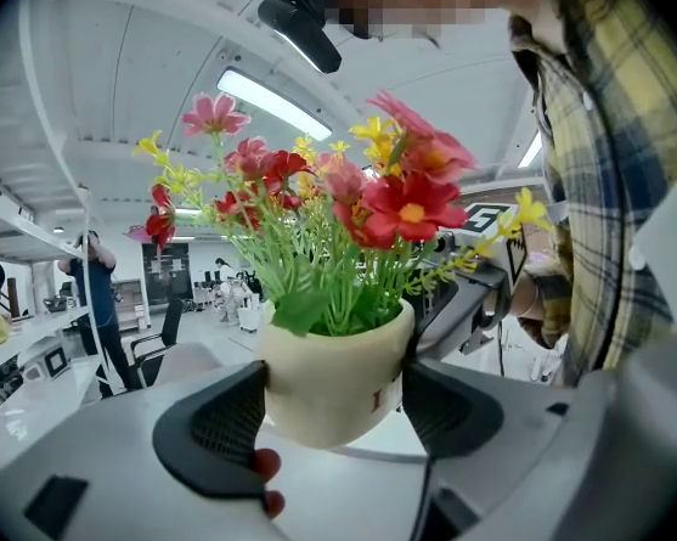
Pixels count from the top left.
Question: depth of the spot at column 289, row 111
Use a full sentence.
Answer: The estimated depth of the spot at column 289, row 111 from the camera is 6.9 feet.

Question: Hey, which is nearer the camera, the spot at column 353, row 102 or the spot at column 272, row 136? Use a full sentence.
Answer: Between the spot at column 353, row 102 and the spot at column 272, row 136, the one closer to the camera is the spot at column 353, row 102.

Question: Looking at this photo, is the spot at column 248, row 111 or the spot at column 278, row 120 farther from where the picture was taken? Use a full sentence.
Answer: Comparing the spot at column 248, row 111 with the spot at column 278, row 120, the object at greater depth is the spot at column 278, row 120.

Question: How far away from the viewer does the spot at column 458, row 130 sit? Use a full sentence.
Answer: The distance between the lens and the spot at column 458, row 130 is 7.4 feet.

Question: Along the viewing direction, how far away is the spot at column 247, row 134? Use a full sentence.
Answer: Along the camera's viewing axis, the spot at column 247, row 134 is 8.3 feet out.

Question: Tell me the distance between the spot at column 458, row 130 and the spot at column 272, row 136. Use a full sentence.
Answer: The vector from the spot at column 458, row 130 to the spot at column 272, row 136 has a length of 10.1 feet.

